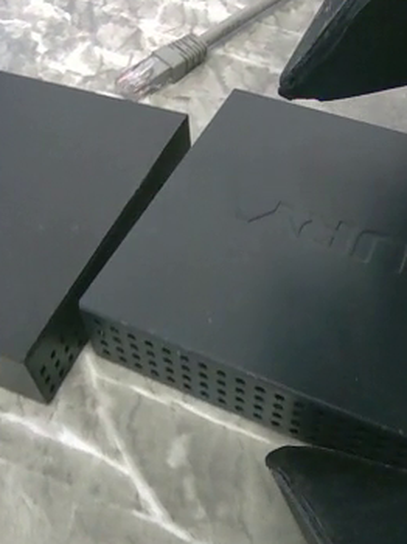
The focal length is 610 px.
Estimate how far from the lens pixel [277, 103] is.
Roughly 20.2 cm from the viewpoint.
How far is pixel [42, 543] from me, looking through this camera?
It's roughly 14.6 cm from the lens.
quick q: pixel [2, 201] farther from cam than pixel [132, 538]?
yes
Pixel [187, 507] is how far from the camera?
Maybe 14.9 cm.
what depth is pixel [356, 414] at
I'd estimate 13.5 cm.
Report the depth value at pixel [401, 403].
Pixel [401, 403] sits about 13.6 cm away.
